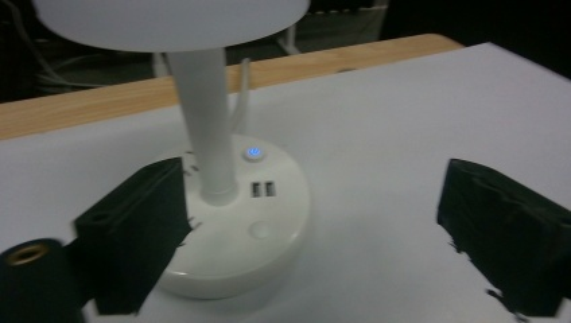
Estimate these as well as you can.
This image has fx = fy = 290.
distance camera the lit blue button at (255, 154)
Report lengths in cm.
Answer:
21.1 centimetres
From where this photo was taken, how far away is the point at (329, 268)? Report lengths in cm.
Answer:
18.7 centimetres
The point at (358, 104) closer than the point at (303, 269)? Write 1 for yes and 0 for no.
Answer:
0
Tell me the distance from the viewpoint to the point at (260, 299). Report lengths in cm.
Answer:
17.1 centimetres
I'd like the distance from the camera to the point at (19, 93). Report lengths in cm.
Answer:
136.0 centimetres
